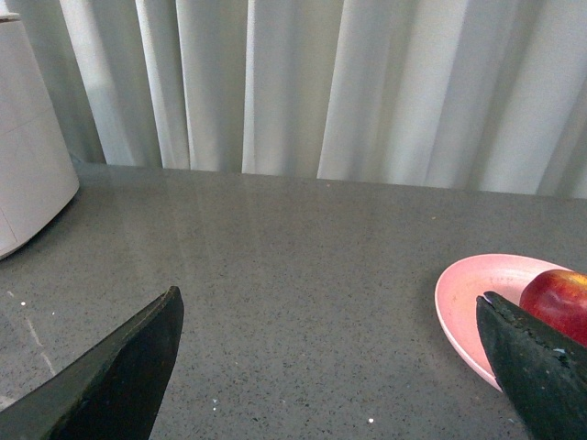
Along the gripper's pointing direction, the apple at pixel (555, 297) lies ahead of the fingertips by 19.5 cm.
To bring the tool in line with the apple at pixel (555, 297), nudge it right.
